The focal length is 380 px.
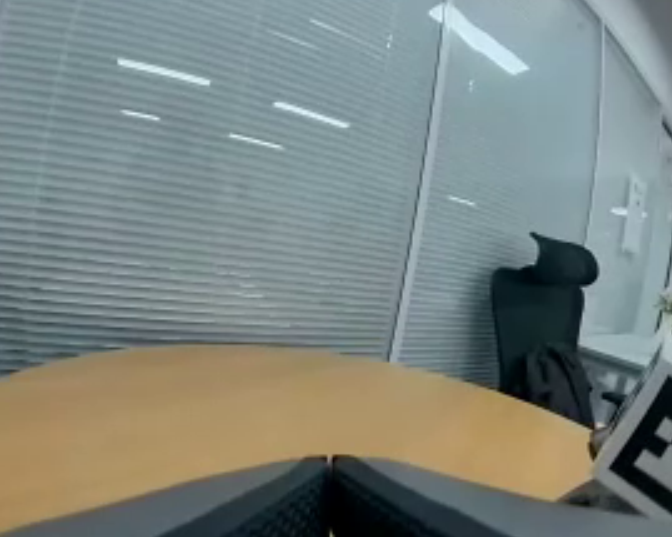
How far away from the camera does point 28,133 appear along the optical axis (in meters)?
0.574

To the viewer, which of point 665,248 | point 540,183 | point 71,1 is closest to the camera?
point 71,1

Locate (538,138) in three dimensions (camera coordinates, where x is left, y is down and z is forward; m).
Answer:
(-0.766, -0.495, 1.299)

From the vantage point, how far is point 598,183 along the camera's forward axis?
160.3 cm

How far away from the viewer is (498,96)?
1.157 meters

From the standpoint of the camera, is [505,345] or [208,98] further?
[505,345]

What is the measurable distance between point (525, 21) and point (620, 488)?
63.23 inches

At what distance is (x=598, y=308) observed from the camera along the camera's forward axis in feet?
5.833

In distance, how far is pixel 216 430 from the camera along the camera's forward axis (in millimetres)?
431

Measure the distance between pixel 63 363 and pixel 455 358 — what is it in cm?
109.8

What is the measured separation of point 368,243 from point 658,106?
8.643ft

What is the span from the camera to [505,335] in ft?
3.788

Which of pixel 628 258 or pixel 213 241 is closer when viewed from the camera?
pixel 213 241

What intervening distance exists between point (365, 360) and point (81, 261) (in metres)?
0.645

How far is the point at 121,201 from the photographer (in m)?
0.683

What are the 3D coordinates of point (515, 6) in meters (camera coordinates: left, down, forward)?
(-0.667, -0.972, 1.165)

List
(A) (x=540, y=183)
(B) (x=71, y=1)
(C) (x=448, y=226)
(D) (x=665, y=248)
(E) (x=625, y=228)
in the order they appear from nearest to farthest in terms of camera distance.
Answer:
1. (B) (x=71, y=1)
2. (C) (x=448, y=226)
3. (A) (x=540, y=183)
4. (E) (x=625, y=228)
5. (D) (x=665, y=248)

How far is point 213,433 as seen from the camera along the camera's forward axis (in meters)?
0.424

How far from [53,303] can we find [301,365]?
1.693 ft

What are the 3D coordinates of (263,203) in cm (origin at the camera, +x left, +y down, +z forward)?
(16.2, -14.6, 82.8)

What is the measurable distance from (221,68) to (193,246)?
0.388 metres

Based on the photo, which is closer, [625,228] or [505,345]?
[505,345]

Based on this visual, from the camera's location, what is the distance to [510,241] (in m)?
1.278
